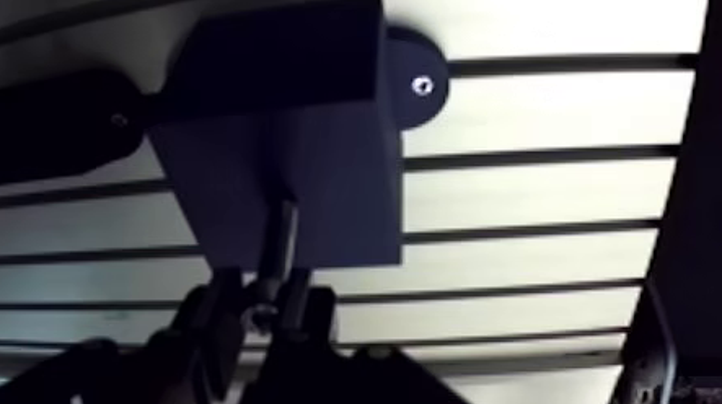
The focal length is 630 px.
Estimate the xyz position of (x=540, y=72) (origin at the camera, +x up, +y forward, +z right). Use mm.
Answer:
(54, 249, 74)

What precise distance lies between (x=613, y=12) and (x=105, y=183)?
25.8 centimetres

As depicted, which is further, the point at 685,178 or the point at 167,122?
the point at 685,178

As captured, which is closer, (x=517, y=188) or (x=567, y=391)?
(x=517, y=188)

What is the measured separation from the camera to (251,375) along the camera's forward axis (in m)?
0.419

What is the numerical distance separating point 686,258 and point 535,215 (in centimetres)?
168.9

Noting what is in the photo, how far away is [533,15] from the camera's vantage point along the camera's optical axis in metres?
0.228

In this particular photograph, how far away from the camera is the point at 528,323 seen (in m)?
0.369

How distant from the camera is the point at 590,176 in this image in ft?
0.931

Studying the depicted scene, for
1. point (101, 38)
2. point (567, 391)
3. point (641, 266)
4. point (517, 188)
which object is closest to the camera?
point (101, 38)

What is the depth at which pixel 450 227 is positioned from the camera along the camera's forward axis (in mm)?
314

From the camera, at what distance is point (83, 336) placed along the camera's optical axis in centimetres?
41.7

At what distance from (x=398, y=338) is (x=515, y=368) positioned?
0.277 ft

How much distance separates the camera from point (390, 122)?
21.2cm

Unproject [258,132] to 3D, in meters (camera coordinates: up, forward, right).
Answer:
(0.021, 0.189, -0.031)

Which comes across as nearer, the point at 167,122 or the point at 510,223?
the point at 167,122

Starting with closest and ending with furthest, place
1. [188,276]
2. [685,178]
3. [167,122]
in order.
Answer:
[167,122] → [188,276] → [685,178]

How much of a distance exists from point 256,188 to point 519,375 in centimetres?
26.5

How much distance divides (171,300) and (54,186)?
0.364ft

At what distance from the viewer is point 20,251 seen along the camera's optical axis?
353 mm

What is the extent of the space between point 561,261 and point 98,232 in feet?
0.852

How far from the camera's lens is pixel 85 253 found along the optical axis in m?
0.356

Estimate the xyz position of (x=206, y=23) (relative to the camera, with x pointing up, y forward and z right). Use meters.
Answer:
(0.071, 0.235, -0.061)
